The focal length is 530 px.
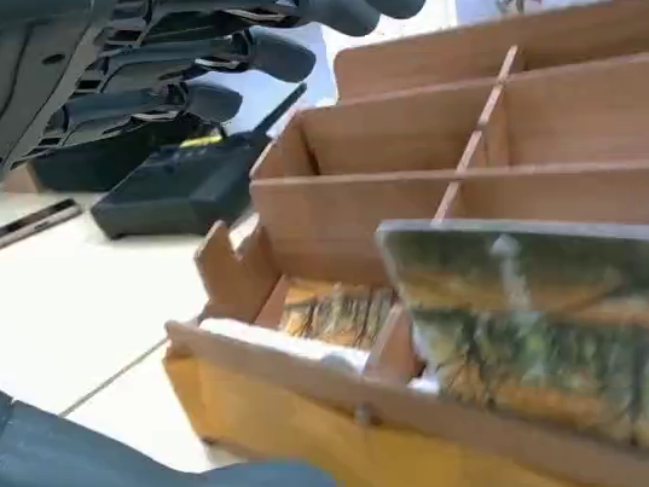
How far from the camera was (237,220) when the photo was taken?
489mm

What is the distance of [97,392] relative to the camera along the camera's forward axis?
0.987ft

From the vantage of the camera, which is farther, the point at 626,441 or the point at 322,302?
the point at 322,302

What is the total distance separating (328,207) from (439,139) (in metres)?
0.058

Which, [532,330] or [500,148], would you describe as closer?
[532,330]

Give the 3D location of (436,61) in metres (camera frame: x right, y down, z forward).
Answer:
(0.052, -0.084, 0.248)

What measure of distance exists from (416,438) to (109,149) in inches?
27.53

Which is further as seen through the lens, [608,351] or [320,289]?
[320,289]

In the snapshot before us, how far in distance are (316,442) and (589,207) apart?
0.387 ft

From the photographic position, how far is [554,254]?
3.62 inches

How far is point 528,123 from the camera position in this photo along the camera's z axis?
21.2cm

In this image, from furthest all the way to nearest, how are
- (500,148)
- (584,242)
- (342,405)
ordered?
(500,148)
(342,405)
(584,242)

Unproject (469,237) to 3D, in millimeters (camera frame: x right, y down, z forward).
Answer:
(27, -1, 100)

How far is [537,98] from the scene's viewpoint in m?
0.206

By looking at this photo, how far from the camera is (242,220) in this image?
0.487 m

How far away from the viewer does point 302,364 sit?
6.51 inches

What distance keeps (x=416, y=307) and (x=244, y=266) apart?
139 millimetres

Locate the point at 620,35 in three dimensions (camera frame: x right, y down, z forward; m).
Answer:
(0.111, -0.078, 0.205)

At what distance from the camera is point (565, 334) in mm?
102

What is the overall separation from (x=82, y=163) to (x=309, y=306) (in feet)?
2.045

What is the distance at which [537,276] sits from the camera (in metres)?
0.097

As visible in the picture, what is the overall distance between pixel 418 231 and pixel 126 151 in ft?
2.388

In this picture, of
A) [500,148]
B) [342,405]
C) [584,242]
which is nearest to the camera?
[584,242]
